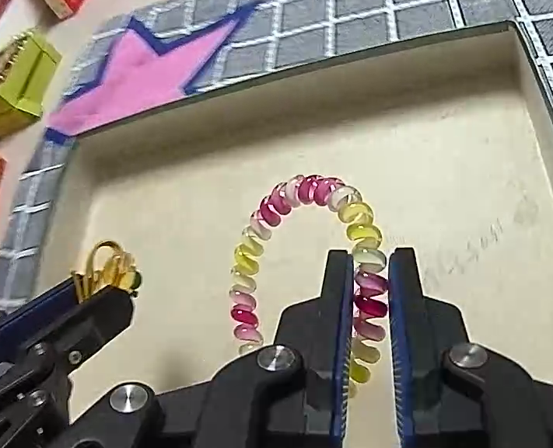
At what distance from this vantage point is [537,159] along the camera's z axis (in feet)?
0.65

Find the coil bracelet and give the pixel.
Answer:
(310, 186)

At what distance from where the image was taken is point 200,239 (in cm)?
26.1

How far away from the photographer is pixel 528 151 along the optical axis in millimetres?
201

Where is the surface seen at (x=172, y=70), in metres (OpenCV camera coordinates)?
(-0.085, -0.117, 0.359)

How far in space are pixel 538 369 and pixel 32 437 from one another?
17.6 cm

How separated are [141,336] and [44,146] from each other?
0.745 feet

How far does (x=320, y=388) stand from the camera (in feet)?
0.26

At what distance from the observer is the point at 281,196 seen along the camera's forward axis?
0.15m

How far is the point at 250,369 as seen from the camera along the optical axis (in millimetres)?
82

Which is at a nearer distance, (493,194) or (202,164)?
(493,194)

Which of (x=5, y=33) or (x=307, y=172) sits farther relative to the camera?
(x=5, y=33)

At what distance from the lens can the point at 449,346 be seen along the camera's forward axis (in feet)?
0.27

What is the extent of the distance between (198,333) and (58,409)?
0.369 feet

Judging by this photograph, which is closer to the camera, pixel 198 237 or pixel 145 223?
pixel 198 237

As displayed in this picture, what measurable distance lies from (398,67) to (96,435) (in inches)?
8.56

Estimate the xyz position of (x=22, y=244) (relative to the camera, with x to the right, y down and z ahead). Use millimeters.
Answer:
(-202, 24, 341)

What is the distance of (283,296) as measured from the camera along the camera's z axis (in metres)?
0.22
